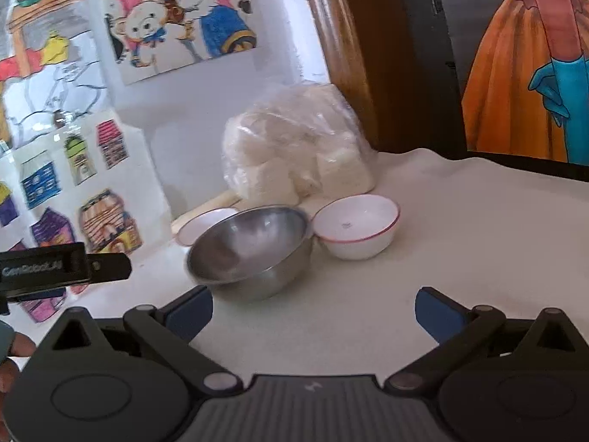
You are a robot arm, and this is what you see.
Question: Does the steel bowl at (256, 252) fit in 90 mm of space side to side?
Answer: no

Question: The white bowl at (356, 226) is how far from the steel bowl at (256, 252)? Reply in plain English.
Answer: They're about 108 mm apart.

